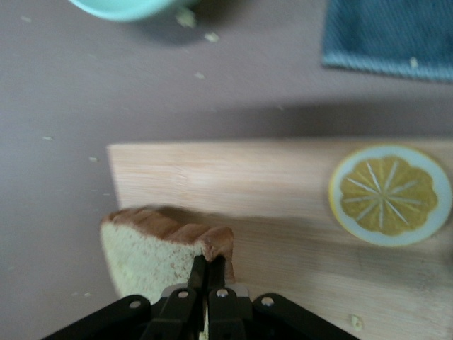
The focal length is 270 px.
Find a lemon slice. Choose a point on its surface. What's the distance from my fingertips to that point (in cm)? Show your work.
Where the fingertips would meet: at (210, 270), depth ~ 16.4 cm
Lemon slice: at (391, 193), depth ~ 14.7 cm
Ahead = object depth - fingertip depth = 14.7 - 16.4 = -1.7 cm
Right of the fingertips ~ 9.9 cm
Down from the fingertips ~ -4.8 cm
Distance = sqrt(ahead**2 + right**2 + down**2) = sqrt((-1.7)**2 + 9.9**2 + (-4.8)**2) = 11.1 cm
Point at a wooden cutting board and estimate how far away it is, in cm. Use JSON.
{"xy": [263, 188], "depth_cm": 18.1}
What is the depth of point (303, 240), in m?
0.18
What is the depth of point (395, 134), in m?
0.15
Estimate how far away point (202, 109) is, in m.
0.20
